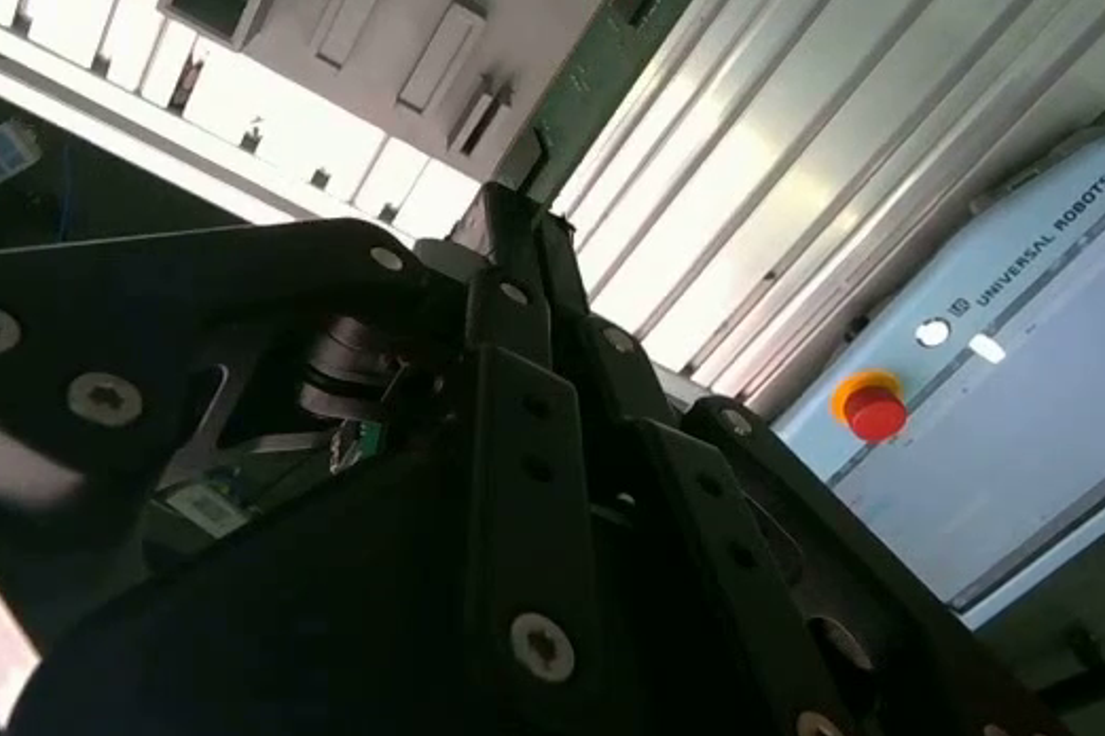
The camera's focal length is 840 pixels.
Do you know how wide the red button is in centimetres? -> 2.8 centimeters
